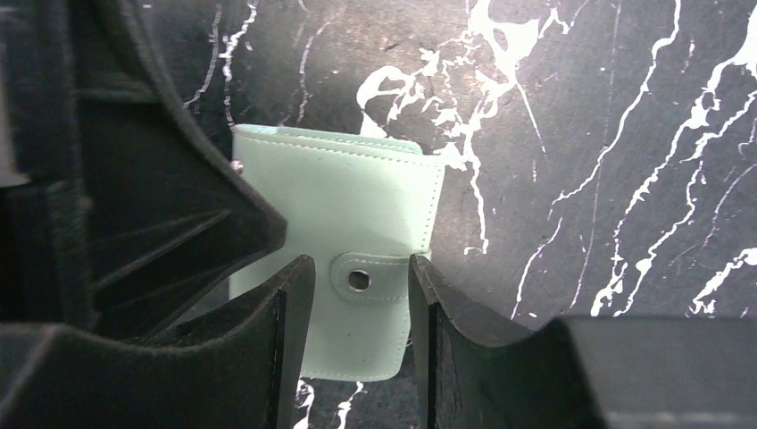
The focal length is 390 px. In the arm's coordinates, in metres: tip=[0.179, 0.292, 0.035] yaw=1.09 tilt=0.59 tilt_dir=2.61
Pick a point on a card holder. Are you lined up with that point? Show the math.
Card holder: pixel (351, 187)
Going straight down, the gripper lands at: (358, 259)
Gap right in the picture: about -0.002 m
Gap up in the picture: about 0.028 m
Picture right, in the arm's axes = (cos(yaw), sin(yaw)) = (cos(1.09), sin(1.09)) = (0.462, 0.887)
Picture up, in the arm's axes = (-sin(yaw), cos(yaw)) = (-0.887, 0.462)
Move = gap right * picture right + gap up * picture up = -0.002 * (0.462, 0.887) + 0.028 * (-0.887, 0.462) = (-0.026, 0.011) m
Goal = tip + move = (0.179, 0.292) + (-0.026, 0.011) = (0.153, 0.303) m
Distance to move = sqrt((-0.026)^2 + 0.011^2) = 0.028 m
Lined up (within 0.02 m)? 0.028 >= 0.02, so no
